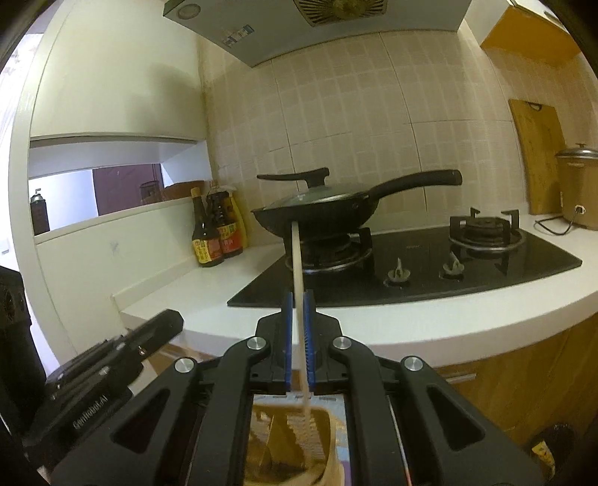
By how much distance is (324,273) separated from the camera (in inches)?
19.00

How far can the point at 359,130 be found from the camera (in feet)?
2.328

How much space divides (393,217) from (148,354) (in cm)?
79.2

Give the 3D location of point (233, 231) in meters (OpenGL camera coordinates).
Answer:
(-0.238, 0.044, -0.826)

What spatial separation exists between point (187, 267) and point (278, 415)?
0.689 metres

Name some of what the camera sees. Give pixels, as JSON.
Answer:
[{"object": "holder", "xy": [292, 437]}]

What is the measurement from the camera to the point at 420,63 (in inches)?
21.69

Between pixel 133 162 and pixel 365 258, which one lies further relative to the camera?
pixel 133 162

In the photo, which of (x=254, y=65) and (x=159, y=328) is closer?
(x=159, y=328)

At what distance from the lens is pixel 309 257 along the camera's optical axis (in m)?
0.546

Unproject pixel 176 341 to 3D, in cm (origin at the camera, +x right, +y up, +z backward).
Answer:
(-23.8, -19.4, -37.7)

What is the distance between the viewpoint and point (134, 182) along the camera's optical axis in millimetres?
1126

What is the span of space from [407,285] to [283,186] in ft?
2.066

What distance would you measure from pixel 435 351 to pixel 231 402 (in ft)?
0.853

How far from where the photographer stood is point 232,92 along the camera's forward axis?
2.641ft

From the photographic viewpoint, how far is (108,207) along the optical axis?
4.243 feet

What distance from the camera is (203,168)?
2.997ft
